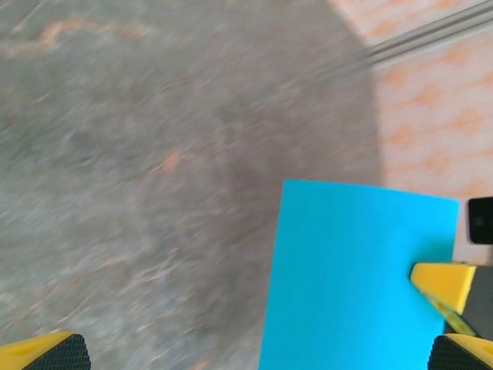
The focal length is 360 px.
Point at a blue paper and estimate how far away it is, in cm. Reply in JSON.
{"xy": [351, 329], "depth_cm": 25.8}
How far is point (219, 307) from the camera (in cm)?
31.4
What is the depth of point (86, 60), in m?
0.24
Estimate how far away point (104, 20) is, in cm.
25.2
